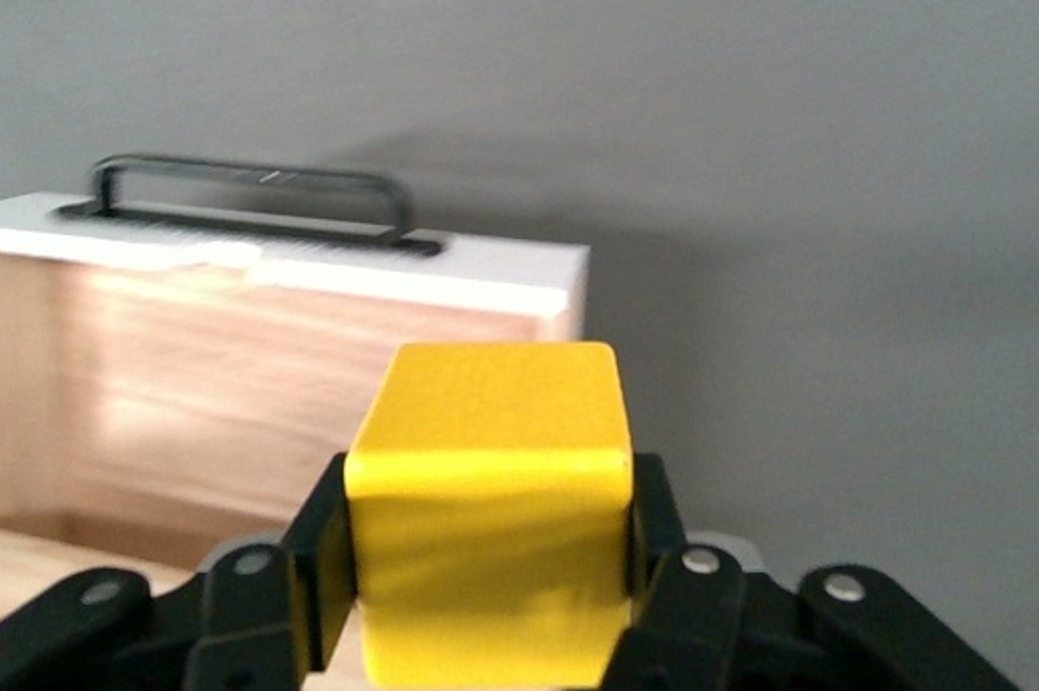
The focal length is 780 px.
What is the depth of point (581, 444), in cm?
13.4
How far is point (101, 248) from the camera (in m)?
0.369
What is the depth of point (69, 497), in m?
0.493
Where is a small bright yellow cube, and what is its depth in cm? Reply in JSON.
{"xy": [489, 473], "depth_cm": 13.1}
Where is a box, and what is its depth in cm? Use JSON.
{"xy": [161, 382], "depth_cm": 46.1}
